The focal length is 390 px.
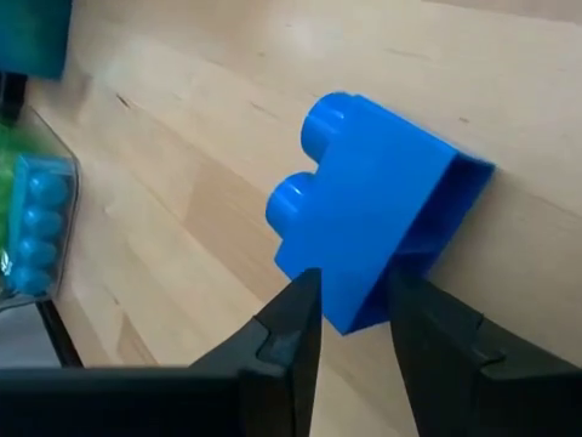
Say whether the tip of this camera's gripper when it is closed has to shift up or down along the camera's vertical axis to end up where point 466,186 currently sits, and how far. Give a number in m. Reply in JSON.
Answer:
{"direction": "up", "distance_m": 0.028}

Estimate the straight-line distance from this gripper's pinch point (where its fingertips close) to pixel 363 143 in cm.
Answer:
4.0

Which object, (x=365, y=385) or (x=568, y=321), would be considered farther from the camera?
(x=365, y=385)

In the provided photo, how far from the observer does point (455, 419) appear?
0.07 m

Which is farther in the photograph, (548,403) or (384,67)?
(384,67)

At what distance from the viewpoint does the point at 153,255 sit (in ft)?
0.89

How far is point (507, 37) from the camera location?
112 millimetres

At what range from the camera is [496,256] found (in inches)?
4.50

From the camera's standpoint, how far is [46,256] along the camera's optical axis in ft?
1.22

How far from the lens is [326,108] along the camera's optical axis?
12.8 cm

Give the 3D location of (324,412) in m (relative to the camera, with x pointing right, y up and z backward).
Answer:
(0.014, -0.080, -0.162)

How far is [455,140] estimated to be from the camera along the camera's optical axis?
0.406ft

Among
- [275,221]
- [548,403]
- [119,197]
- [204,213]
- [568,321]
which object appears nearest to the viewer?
[548,403]

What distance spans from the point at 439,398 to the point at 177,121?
0.22m

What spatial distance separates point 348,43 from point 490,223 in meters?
0.09

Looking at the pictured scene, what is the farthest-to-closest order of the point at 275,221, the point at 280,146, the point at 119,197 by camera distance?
the point at 119,197, the point at 280,146, the point at 275,221

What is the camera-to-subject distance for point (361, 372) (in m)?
0.15

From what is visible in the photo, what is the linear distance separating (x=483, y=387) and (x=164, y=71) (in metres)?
0.26

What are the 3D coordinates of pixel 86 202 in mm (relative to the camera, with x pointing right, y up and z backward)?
(-180, 14, -364)

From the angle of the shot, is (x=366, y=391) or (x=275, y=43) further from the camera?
(x=275, y=43)

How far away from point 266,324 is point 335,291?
0.172 feet

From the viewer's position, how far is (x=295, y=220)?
0.432ft

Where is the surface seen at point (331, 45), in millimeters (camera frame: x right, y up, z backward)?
(17, 71, -162)

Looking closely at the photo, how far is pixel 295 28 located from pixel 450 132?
9.2 cm

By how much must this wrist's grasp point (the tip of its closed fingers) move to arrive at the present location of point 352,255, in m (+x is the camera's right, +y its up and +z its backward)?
(-0.001, 0.008, -0.007)

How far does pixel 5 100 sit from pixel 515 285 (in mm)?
542

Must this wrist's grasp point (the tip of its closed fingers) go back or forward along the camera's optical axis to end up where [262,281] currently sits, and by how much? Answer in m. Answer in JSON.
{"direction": "forward", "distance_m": 0.083}
